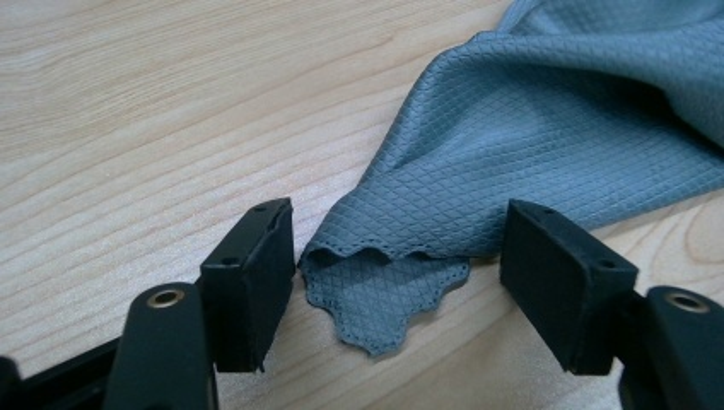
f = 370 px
> How far back from the lens is the spot at pixel (x=46, y=263) in centimetres? Round it.
Approximately 11 centimetres.
> please estimate depth for the cloth @ (x=530, y=128)
Measure in centimetres. Round it.
Approximately 11 centimetres.
> What distance separates the cloth @ (x=530, y=128) from the spot at pixel (x=472, y=260) in centimetres? Round it.
Approximately 4 centimetres.
> Estimate depth: the spot at pixel (x=342, y=282). Measure in centimetres. Round it.
Approximately 9 centimetres.
